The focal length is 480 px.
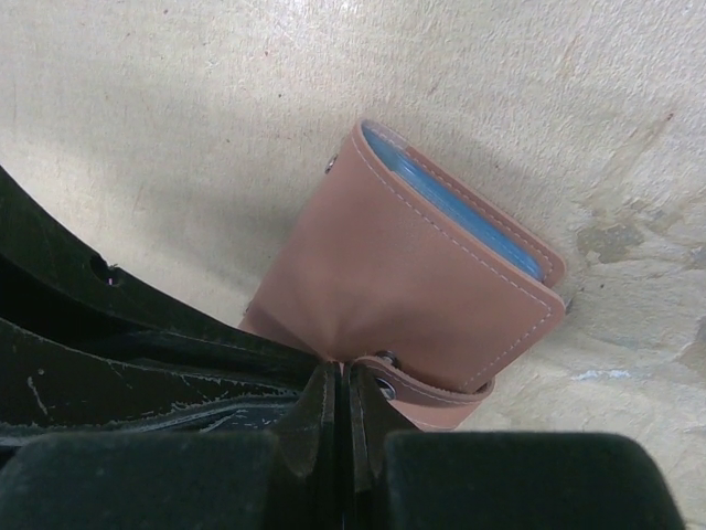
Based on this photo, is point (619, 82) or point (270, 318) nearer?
point (619, 82)

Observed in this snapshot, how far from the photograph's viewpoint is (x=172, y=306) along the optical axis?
126mm

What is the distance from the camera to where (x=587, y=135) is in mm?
122

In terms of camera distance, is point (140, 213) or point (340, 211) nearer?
point (340, 211)

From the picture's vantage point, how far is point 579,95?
119mm

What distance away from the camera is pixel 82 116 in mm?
192

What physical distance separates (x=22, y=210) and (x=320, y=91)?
3.42 inches

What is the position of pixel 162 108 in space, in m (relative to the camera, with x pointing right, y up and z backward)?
(-0.069, 0.057, -0.174)

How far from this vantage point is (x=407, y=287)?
0.441 feet

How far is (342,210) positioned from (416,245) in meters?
0.024

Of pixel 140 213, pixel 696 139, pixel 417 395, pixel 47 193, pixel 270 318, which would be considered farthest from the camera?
pixel 47 193

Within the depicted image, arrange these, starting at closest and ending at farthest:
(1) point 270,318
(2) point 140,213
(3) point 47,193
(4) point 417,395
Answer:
(4) point 417,395 < (1) point 270,318 < (2) point 140,213 < (3) point 47,193

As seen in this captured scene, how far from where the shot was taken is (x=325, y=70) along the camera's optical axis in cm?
14.3

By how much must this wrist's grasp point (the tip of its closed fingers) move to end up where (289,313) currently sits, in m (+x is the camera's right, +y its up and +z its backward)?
(-0.019, 0.012, -0.015)

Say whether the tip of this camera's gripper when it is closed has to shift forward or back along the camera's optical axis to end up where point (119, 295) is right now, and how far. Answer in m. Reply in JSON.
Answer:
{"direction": "back", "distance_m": 0.036}

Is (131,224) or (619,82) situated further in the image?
(131,224)

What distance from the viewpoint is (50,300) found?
96 millimetres

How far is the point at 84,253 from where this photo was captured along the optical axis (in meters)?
0.109

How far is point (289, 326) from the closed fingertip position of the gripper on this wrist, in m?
0.027

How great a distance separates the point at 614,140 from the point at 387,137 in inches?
2.33

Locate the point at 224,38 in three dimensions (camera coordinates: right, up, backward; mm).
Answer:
(-41, 72, -153)

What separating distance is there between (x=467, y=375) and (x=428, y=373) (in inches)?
0.46

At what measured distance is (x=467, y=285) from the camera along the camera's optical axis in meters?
0.127

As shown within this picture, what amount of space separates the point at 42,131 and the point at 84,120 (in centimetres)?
2.9

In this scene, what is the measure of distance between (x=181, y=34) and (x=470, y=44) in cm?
9.6

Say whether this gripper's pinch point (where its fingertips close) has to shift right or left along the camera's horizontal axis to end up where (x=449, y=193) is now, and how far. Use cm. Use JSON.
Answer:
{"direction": "right", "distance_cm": 3.0}

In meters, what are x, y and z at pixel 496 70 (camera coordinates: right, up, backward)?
(0.037, 0.050, -0.124)
